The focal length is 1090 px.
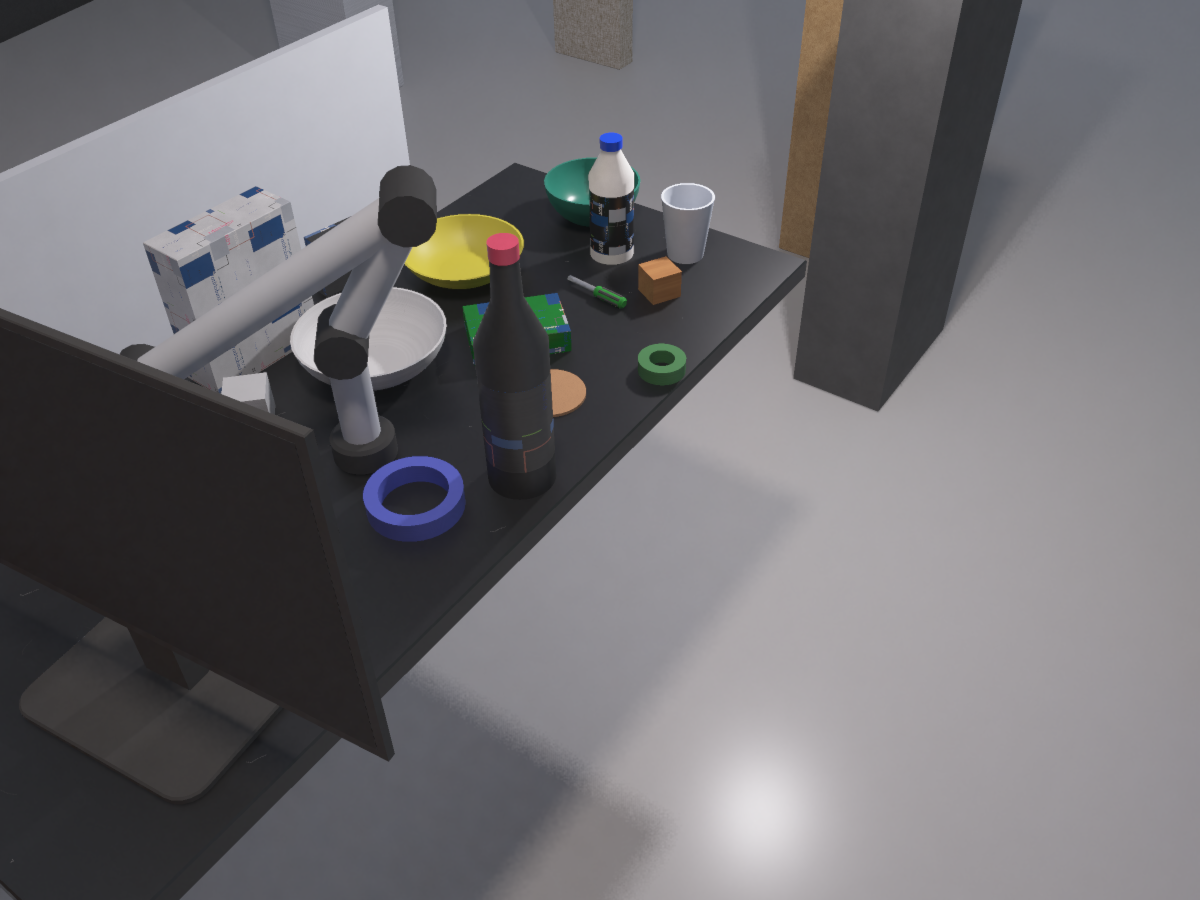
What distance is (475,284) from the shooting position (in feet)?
4.785

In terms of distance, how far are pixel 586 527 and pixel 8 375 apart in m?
1.537

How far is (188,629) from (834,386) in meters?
1.877

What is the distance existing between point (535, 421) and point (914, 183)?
4.240ft

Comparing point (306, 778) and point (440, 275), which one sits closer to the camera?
point (440, 275)

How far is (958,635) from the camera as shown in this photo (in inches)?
79.50

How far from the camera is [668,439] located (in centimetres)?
243.3

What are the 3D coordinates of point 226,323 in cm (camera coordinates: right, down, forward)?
(-36.7, -12.4, 107.5)

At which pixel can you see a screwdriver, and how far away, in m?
(601, 293), 1.462 m

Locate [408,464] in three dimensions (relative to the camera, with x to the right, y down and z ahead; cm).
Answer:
(-21.0, 1.6, 120.2)

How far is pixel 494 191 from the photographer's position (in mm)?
1697

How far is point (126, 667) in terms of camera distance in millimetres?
1022

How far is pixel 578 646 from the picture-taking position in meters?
2.013

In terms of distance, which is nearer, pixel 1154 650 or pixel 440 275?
pixel 440 275

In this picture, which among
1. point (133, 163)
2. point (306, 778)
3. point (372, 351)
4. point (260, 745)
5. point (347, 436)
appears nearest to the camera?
point (260, 745)

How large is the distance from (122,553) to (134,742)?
20.7cm

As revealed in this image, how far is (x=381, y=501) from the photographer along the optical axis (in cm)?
118.9

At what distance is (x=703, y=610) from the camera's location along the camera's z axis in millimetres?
2071
